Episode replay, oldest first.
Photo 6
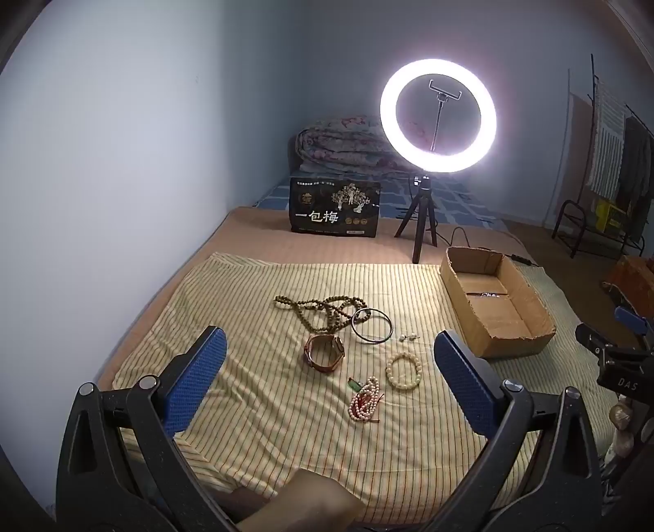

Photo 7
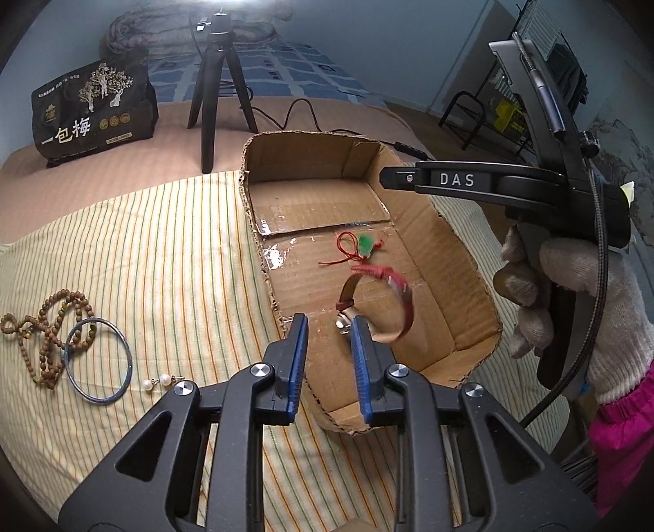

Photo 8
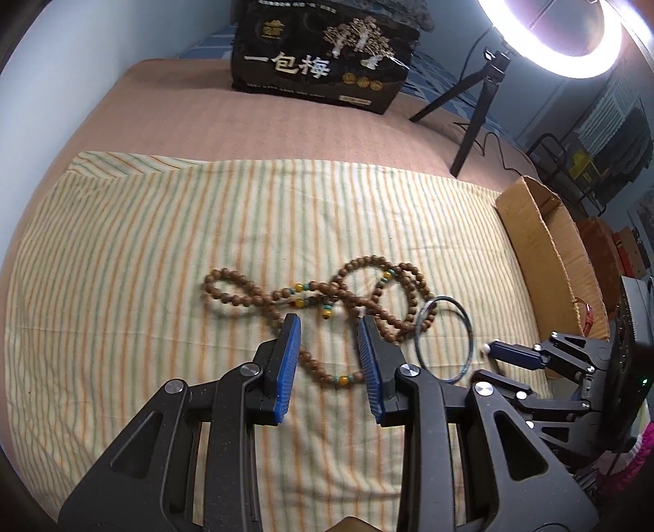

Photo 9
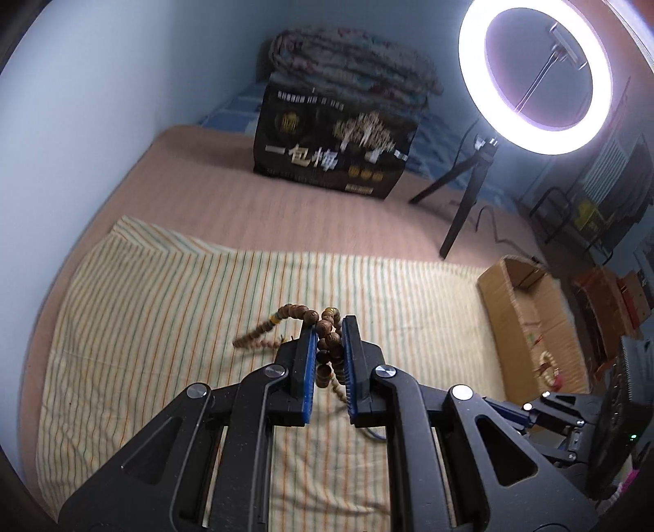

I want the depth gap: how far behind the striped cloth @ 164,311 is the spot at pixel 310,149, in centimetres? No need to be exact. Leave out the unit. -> 15
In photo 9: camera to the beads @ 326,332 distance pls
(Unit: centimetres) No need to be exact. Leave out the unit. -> 11
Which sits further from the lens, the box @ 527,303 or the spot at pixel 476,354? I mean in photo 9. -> box @ 527,303
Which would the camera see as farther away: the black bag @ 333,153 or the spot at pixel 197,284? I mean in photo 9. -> black bag @ 333,153
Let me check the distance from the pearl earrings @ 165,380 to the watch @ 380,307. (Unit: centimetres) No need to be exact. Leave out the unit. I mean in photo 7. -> 19
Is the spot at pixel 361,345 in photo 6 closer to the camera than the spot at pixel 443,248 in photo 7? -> No
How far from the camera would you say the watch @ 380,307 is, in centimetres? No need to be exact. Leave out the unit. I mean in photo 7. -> 22
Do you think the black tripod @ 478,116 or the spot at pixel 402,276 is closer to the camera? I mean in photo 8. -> spot at pixel 402,276
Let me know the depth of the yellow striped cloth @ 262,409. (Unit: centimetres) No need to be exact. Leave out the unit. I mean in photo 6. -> 27
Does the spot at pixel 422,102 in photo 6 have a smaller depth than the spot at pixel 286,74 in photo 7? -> No
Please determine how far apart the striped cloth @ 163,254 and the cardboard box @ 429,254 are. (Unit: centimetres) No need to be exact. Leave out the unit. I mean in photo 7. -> 26
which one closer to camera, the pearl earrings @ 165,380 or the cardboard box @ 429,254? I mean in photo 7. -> pearl earrings
